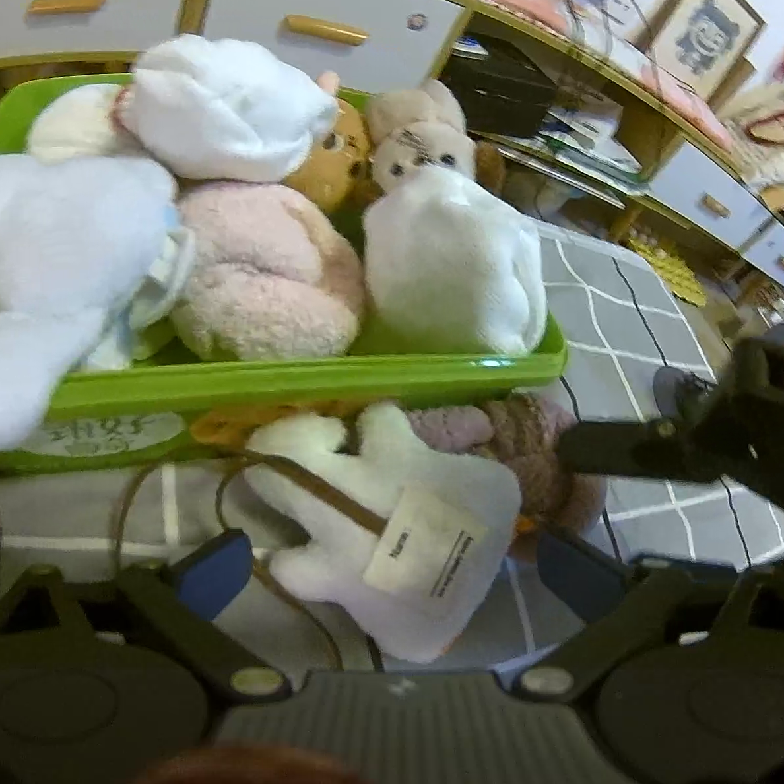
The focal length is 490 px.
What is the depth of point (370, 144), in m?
0.216
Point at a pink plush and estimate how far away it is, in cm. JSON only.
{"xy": [274, 286], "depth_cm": 16.0}
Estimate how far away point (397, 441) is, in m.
0.165
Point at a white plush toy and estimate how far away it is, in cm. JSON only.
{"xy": [454, 280], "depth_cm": 16.6}
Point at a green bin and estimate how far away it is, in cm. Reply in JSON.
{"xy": [127, 399], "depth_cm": 11.2}
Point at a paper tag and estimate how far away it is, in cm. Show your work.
Position in the image: (424, 551)
Opposite edges: (403, 599), (449, 504)
Apparent size = sqrt((449 - 403)^2 + (599 - 504)^2) = 106 px
Actual size ≈ 3.4 cm
Distance = focal length * actual size / apparent size = 490 * 3.4 / 106 = 15.7 cm
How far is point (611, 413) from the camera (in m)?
0.285
